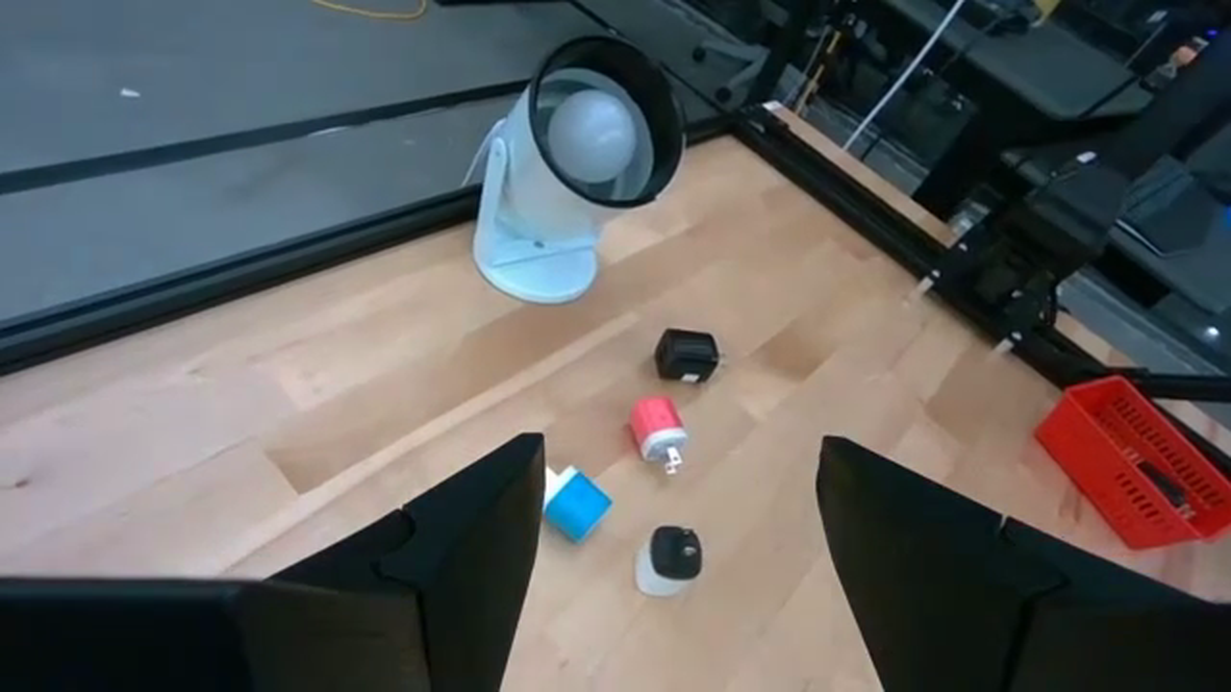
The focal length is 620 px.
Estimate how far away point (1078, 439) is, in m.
0.58
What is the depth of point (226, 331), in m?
0.39
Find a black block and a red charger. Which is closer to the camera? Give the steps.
Black block: pixel (687, 352), depth ≈ 47.7 cm
Red charger: pixel (660, 427), depth ≈ 42.3 cm
Comparison: 42.3 < 47.7
Closer: red charger
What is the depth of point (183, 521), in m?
0.31
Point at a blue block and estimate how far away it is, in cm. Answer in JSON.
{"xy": [576, 502], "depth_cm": 36.2}
